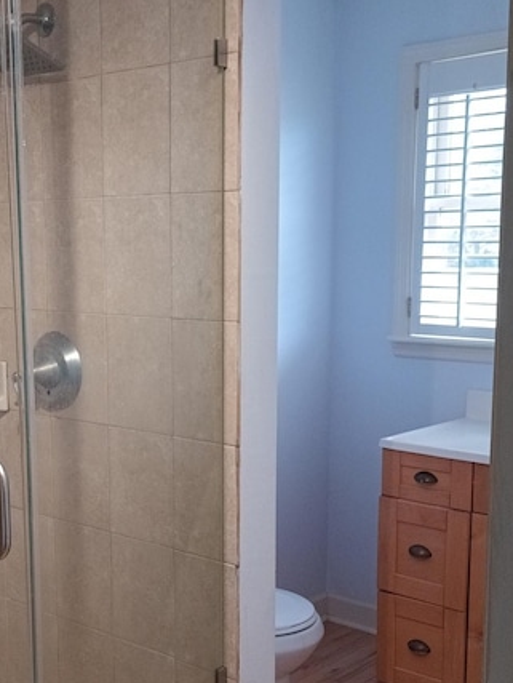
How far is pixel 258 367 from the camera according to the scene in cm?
223

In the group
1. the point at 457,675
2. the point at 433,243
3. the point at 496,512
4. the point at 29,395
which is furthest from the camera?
the point at 433,243

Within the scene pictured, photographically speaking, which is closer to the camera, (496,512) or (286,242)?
(496,512)

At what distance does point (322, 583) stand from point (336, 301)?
113 centimetres

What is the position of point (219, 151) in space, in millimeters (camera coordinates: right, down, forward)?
(-78, -388, 2176)

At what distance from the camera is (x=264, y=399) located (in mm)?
2254

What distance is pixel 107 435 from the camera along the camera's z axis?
223 centimetres

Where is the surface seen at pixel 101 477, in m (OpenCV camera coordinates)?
(-0.34, 0.30, 2.24)

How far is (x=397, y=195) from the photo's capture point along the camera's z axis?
12.9ft

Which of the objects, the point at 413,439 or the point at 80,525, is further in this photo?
the point at 413,439

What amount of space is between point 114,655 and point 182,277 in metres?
0.85

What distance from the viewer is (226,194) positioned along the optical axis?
2177mm

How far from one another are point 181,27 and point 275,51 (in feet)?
0.68

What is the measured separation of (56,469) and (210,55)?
2.97 ft

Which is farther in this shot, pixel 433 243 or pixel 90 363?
pixel 433 243

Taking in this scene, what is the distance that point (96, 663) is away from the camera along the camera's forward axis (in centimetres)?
222

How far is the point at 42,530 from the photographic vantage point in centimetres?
210

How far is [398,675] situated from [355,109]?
2065mm

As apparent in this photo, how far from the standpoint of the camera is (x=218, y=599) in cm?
224

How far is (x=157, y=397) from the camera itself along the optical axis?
88.3 inches

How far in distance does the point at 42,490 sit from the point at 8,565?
0.19 metres

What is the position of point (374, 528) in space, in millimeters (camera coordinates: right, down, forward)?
(456, 723, 3985)

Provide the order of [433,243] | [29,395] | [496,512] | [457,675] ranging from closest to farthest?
1. [496,512]
2. [29,395]
3. [457,675]
4. [433,243]
